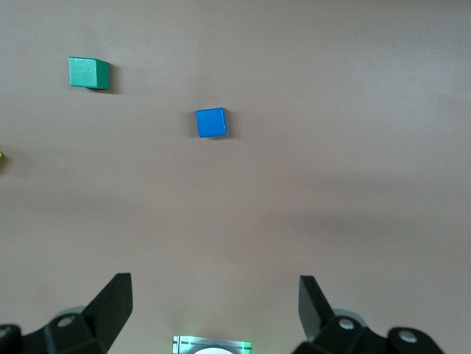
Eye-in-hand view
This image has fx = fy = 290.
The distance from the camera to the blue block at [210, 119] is 51.9 cm.
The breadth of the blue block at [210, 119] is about 5.1 cm.
